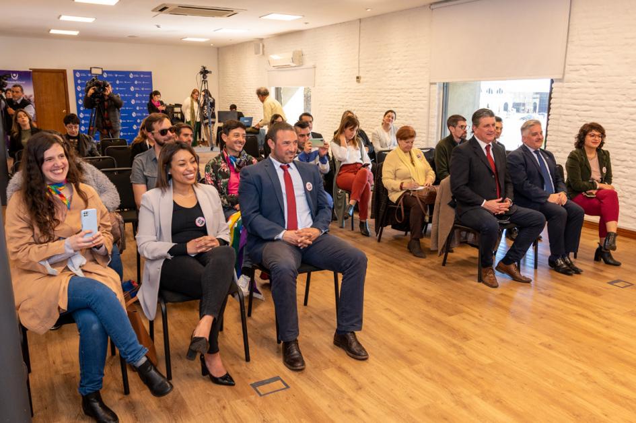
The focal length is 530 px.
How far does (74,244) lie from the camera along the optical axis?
2482 millimetres

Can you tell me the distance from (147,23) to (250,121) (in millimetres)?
3034

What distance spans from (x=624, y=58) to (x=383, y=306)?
13.9 feet

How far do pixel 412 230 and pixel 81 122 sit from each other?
1271cm

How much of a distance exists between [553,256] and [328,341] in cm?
251

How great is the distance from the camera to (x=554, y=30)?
256 inches

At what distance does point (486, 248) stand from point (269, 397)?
2.44 metres

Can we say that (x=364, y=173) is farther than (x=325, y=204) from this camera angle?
Yes

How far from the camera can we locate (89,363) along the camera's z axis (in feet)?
7.92

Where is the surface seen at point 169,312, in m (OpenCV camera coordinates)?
(-1.06, 0.72, 3.78)

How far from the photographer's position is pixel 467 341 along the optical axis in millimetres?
3344

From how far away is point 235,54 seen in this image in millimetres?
15391

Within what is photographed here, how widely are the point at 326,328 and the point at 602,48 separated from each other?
485 cm

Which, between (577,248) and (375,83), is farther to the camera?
(375,83)

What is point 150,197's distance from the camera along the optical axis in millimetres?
2953

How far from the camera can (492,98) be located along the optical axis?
317 inches

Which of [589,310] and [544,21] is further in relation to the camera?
[544,21]

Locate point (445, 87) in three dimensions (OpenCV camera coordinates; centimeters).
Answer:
(207, -202, 858)

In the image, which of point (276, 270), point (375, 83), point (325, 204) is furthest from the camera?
point (375, 83)

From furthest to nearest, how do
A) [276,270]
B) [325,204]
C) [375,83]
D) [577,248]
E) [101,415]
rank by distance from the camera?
[375,83]
[577,248]
[325,204]
[276,270]
[101,415]

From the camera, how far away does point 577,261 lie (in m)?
5.00

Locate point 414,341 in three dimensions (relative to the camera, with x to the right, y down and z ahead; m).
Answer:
(0.62, 0.82, 3.36)

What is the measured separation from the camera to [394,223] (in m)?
5.51
